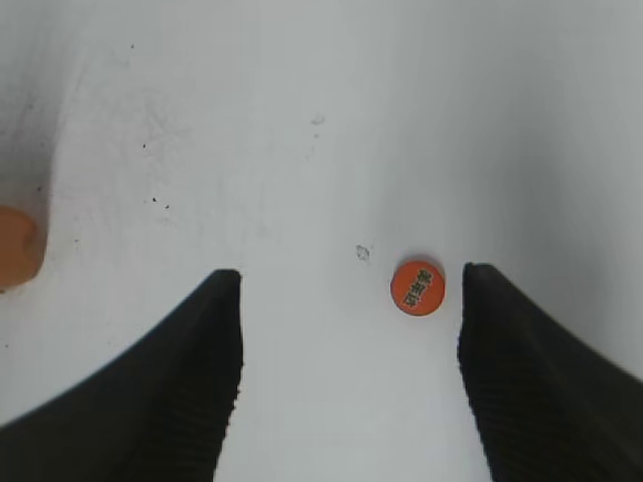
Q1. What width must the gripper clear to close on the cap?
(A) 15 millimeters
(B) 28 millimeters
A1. (B) 28 millimeters

